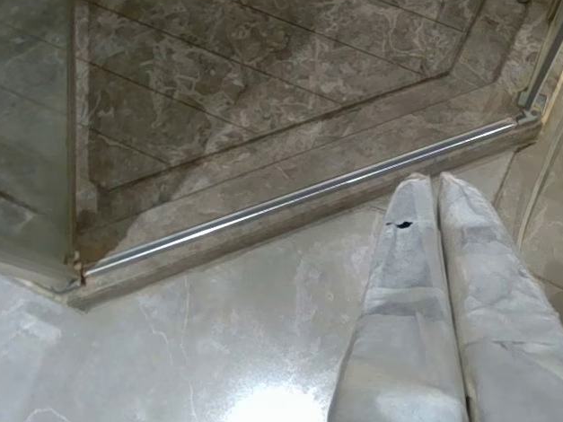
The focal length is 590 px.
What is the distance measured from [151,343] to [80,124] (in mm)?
247

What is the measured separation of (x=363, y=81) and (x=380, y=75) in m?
0.020

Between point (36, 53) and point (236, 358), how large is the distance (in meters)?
0.403

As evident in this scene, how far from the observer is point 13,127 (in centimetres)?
67.1

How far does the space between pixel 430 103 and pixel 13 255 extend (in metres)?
0.426

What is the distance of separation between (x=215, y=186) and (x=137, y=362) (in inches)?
7.45

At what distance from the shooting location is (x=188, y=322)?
23.60 inches

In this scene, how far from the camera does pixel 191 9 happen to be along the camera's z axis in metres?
0.698

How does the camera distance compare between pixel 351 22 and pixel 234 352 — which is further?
pixel 351 22

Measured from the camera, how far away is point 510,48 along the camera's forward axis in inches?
25.30

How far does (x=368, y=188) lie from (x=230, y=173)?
146mm

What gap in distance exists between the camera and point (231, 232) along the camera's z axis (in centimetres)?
59.8

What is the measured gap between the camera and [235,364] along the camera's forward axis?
1.910 ft

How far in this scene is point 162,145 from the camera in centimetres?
65.1

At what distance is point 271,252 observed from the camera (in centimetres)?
61.2

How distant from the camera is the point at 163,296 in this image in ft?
2.000

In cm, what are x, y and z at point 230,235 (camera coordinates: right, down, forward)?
(-5.2, 2.5, 59.9)

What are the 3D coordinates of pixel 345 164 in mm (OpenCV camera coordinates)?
(64, -48, 612)

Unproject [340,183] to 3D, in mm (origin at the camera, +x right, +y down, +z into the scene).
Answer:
(58, -28, 601)

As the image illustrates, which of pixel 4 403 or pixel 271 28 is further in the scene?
pixel 271 28

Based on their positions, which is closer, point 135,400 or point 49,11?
point 135,400
